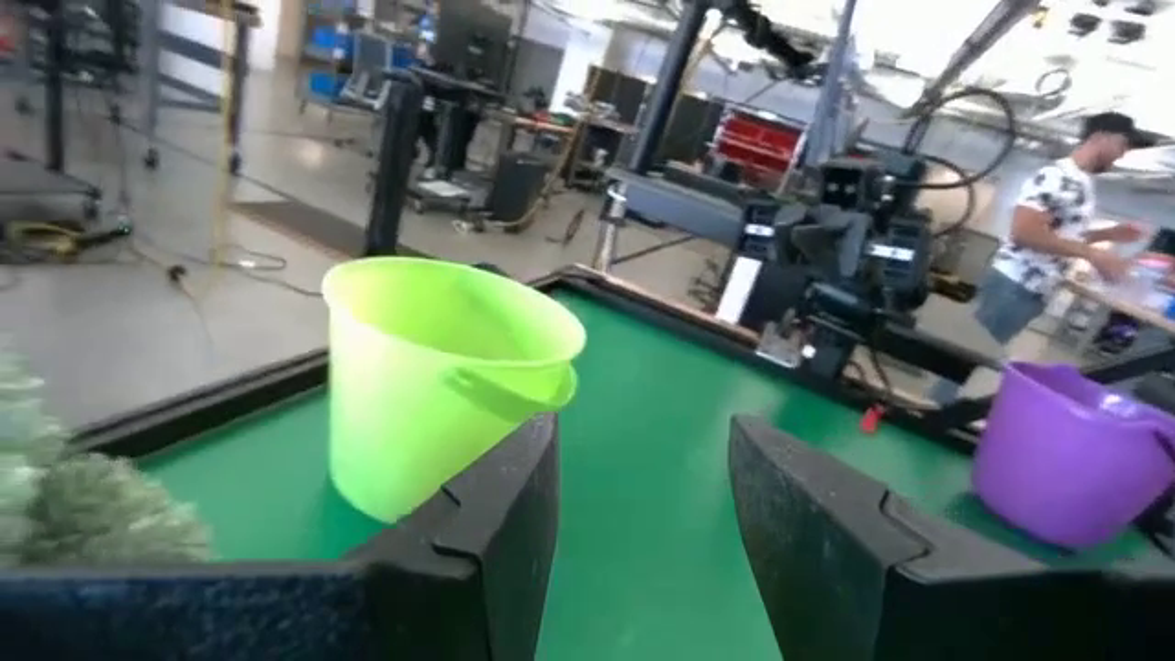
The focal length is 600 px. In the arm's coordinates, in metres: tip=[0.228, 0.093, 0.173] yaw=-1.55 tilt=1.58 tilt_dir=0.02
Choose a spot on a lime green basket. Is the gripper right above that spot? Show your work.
Lime green basket: at (414, 309)
Spot straight below the gripper: below the picture
Gap right in the picture ≈ -0.108 m
Gap up in the picture ≈ 0.280 m
Picture right, in the arm's axes = (cos(yaw), sin(yaw)) = (cos(-1.55), sin(-1.55)) = (0.021, -1.000)
Picture up, in the arm's axes = (-sin(yaw), cos(yaw)) = (1.000, 0.021)
Move = gap right × picture right + gap up × picture up = -0.108 × (0.021, -1.000) + 0.280 × (1.000, 0.021) = (0.278, 0.114) m
Goal = tip + move = (0.228, 0.093) + (0.278, 0.114) = (0.506, 0.207) m
Length of the move = √(0.278² + 0.114²) = 0.300 m
Lined up (within 0.02 m)? 0.300 ≥ 0.02, so no
